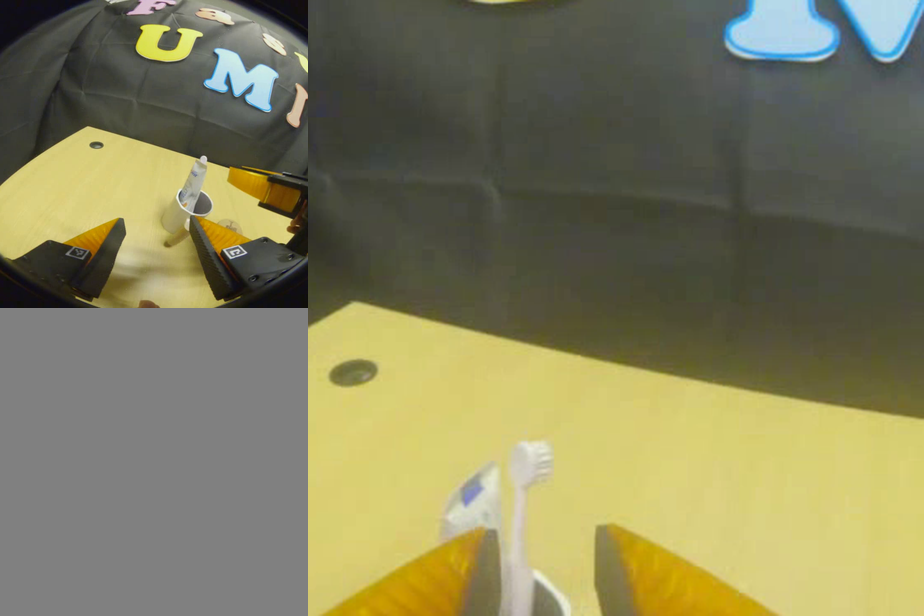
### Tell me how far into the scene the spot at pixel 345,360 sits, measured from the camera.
55.6 centimeters

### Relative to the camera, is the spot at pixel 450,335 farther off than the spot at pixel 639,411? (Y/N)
Y

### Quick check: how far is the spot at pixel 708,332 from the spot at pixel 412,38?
60.2 centimeters

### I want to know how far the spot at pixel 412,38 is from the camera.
60.8 centimeters

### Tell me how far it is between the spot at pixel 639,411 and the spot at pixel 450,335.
27.1 centimeters

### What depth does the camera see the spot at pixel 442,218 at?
71.4 centimeters

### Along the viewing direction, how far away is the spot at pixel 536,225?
66.8 centimeters

